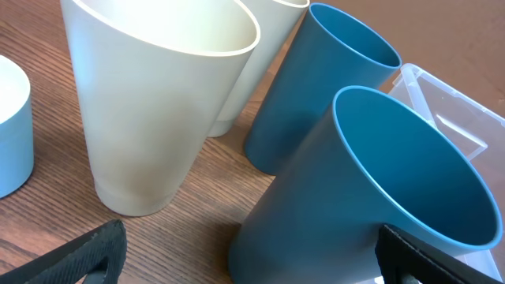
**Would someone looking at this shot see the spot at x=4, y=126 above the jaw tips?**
yes

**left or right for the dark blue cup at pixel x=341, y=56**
right

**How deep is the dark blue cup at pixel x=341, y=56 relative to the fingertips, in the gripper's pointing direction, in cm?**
12.8 cm

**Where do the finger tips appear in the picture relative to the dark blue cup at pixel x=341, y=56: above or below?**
below

